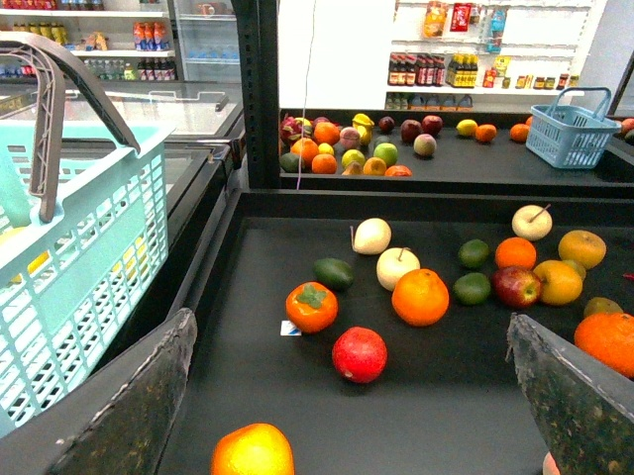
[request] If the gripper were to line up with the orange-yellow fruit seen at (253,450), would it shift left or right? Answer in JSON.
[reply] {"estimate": "left"}
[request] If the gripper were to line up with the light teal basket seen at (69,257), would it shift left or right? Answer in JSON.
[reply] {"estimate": "left"}
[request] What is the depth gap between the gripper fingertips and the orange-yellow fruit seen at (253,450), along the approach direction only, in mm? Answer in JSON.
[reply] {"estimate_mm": 181}
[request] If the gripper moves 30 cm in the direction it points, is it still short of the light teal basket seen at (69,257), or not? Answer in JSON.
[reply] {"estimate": false}
